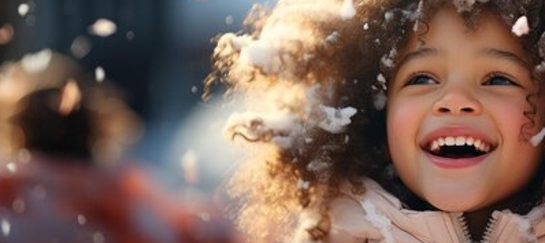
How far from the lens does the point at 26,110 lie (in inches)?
119

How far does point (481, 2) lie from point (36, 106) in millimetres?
1243

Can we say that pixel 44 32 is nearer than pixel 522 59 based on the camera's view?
No

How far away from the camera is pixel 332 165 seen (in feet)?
7.09

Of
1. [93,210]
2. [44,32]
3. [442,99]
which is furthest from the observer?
[44,32]

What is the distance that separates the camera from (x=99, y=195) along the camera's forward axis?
2.95m

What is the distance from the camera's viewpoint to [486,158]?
2.05m

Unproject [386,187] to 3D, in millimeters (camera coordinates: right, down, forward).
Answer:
(180, 103, 2199)

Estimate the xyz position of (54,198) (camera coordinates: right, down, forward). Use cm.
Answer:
(-44, 15, 283)

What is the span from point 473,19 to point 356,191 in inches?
12.4

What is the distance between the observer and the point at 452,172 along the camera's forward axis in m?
2.04

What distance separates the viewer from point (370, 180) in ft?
7.07

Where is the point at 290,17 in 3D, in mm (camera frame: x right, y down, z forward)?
(29, -166, 2234)

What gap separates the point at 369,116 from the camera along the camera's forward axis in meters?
2.24

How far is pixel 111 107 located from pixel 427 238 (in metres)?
1.53

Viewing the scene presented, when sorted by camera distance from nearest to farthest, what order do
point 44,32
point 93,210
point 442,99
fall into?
1. point 442,99
2. point 93,210
3. point 44,32

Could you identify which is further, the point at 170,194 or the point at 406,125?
the point at 170,194

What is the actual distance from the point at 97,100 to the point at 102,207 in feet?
1.75

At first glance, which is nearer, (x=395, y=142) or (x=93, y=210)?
(x=395, y=142)

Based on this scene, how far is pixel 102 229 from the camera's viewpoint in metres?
2.86

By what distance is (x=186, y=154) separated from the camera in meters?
3.33

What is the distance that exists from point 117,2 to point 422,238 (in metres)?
1.70

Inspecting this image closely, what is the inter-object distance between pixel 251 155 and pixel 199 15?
122cm
